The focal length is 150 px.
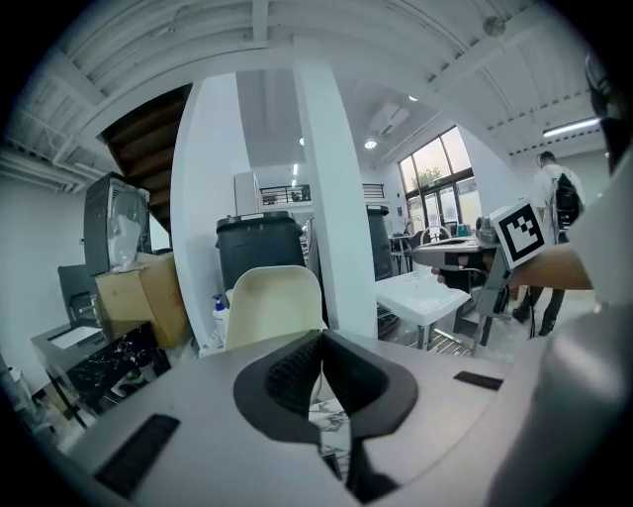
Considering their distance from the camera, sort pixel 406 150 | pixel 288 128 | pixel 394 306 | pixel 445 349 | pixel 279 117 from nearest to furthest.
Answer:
pixel 394 306 → pixel 445 349 → pixel 279 117 → pixel 288 128 → pixel 406 150

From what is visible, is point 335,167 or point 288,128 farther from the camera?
point 288,128

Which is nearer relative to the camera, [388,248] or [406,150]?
[388,248]

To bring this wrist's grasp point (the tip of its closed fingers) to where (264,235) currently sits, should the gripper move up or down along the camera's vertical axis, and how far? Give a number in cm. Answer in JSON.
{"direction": "up", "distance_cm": 17.3}

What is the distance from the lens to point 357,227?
675 mm

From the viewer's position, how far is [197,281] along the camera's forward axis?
0.766m

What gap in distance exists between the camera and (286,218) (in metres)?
0.920

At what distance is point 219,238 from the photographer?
853 millimetres

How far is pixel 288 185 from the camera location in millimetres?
5485

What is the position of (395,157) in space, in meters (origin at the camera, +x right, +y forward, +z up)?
(3.423, 5.633, 4.355)

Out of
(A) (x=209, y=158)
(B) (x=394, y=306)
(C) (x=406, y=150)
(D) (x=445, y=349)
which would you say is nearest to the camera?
(B) (x=394, y=306)

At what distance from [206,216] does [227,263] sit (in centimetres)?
48.3

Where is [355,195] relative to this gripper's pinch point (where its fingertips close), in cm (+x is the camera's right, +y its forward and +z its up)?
(16.4, 55.8, 33.1)

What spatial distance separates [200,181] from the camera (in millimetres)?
882

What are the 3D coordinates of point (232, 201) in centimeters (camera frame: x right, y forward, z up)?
(-109.7, 169.3, 67.5)

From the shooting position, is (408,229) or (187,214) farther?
(408,229)

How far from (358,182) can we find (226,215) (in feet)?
4.586

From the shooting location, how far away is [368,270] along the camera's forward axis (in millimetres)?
695

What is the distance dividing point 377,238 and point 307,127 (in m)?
0.889

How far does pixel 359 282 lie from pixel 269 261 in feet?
1.804

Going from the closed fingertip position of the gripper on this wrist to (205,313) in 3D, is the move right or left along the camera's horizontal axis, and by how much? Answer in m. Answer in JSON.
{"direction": "left", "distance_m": 0.728}

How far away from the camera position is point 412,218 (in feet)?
19.125

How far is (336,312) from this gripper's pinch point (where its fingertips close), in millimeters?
613

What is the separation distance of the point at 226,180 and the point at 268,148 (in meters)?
4.212

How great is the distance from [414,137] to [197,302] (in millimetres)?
7551

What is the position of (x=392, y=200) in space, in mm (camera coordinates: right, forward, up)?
(3155, 5886, 2333)

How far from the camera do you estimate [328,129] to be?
625 millimetres
